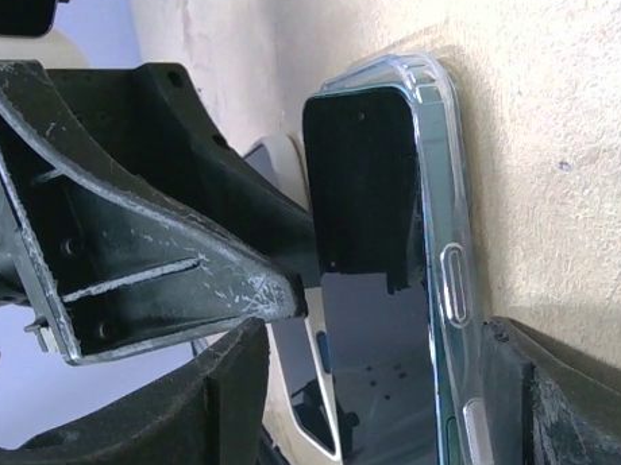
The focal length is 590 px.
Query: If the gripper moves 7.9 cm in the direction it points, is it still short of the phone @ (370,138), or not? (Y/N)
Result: N
